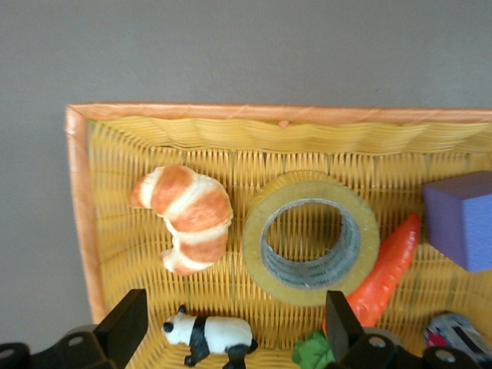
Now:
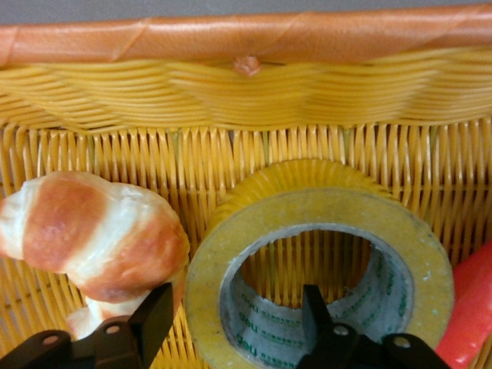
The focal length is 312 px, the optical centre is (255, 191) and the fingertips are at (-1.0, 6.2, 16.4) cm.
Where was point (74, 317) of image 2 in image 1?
[163, 253]
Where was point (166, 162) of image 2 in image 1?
[226, 169]
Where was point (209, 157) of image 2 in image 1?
[252, 167]
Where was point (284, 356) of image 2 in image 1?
[292, 279]
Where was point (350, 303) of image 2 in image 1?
[329, 257]
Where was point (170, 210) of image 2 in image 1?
[224, 190]
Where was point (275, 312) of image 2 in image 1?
[284, 262]
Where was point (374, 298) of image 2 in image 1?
[342, 250]
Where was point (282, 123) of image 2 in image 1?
[294, 150]
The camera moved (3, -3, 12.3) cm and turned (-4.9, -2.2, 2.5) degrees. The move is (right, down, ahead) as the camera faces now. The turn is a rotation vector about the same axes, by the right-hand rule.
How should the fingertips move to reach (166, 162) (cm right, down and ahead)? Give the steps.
In image 1: (226, 169)
Lens distortion: small
Without the rotation = (226, 169) rotated by (4.9, 2.2, -2.5) degrees = (236, 143)
Disparity in x = 236 − 166 = 70 px
Pixels from centre = 236 − 255 = -19 px
Depth = (focal length × move right − pixels from centre × move ahead) ÷ disparity = (312 × 3 − (-19) × 12.3) ÷ 70 = (936 − (-233.7)) ÷ 70 = 1169.7 ÷ 70 = 16.7 cm
Right of the camera = (x − centre x) × depth ÷ focal length = (166 − 255) × 16.7 ÷ 312 = -4.8 cm
Down from the camera = (y − centre y) × depth ÷ focal length = (162 − 191) × 16.7 ÷ 312 = -1.6 cm
From the fingertips = (right, down, depth) − fingertips = (-4.8, -1.6, 16.7) − (-1.0, 6.2, 16.4) = (-3.8, -7.8, 0.3) cm
Is that point where the fingertips would close? no
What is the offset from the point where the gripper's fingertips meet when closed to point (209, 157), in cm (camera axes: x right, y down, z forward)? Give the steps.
In image 1: (252, 167)
Lens distortion: small
Without the rotation = (252, 167) rotated by (4.9, 2.2, -2.5) degrees = (262, 140)
Disparity in x = 262 − 209 = 53 px
Pixels from centre = 262 − 255 = 7 px
Depth = (focal length × move right − pixels from centre × move ahead) ÷ disparity = (312 × 3 − 7 × 12.3) ÷ 53 = (936 − 86.1) ÷ 53 = 849.9 ÷ 53 = 16.0 cm
Right of the camera = (x − centre x) × depth ÷ focal length = (209 − 255) × 16.0 ÷ 312 = -2.4 cm
Down from the camera = (y − centre y) × depth ÷ focal length = (157 − 191) × 16.0 ÷ 312 = -1.7 cm
From the fingertips = (right, down, depth) − fingertips = (-2.4, -1.7, 16.0) − (-1.0, 6.2, 16.4) = (-1.4, -7.9, -0.4) cm
Is that point where the fingertips would close? no
